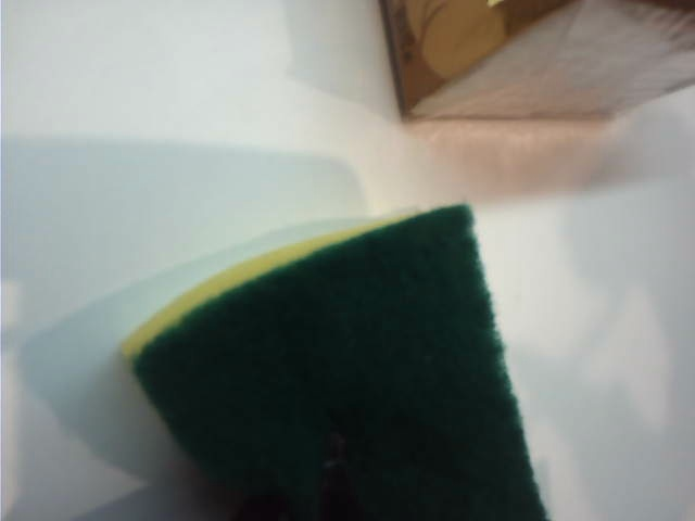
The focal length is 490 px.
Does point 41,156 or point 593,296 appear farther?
point 593,296

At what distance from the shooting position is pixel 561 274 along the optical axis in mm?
156

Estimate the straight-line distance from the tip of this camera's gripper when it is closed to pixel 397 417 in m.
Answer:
0.02

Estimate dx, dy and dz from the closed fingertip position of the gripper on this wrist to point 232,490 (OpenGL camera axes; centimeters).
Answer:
(-1.6, -0.8, -0.5)

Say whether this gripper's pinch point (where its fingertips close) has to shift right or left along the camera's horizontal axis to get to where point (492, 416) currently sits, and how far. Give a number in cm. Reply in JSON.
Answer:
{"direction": "right", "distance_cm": 3.8}

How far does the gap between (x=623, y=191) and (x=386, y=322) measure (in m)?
0.12

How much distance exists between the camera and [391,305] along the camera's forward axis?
0.323ft

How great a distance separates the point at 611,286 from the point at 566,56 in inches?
3.39

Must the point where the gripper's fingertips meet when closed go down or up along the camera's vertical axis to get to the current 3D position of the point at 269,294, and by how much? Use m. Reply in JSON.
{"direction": "up", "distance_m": 0.032}

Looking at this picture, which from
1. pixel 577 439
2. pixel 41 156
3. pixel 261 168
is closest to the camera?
pixel 41 156

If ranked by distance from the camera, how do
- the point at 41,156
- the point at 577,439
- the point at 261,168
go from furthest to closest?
the point at 577,439, the point at 261,168, the point at 41,156

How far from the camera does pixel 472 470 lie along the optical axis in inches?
4.08

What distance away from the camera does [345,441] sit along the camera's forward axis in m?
0.09

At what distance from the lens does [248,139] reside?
0.356ft

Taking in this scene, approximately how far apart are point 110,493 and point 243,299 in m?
0.04

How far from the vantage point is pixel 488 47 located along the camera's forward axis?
103mm

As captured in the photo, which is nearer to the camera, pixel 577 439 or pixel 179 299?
pixel 179 299

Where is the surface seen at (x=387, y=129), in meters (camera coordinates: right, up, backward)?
(0.008, 0.034, -0.127)

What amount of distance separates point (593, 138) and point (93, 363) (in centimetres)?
16.4

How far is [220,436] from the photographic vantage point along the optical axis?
0.284 ft

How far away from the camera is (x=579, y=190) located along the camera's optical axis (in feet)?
0.54

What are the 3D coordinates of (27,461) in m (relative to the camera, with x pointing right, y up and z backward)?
(-0.056, -0.034, -0.083)

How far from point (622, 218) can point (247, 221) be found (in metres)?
0.14

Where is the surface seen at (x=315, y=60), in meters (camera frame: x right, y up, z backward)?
(-0.010, 0.048, -0.119)

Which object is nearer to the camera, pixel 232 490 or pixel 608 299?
pixel 232 490

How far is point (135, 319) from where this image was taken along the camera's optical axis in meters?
0.09
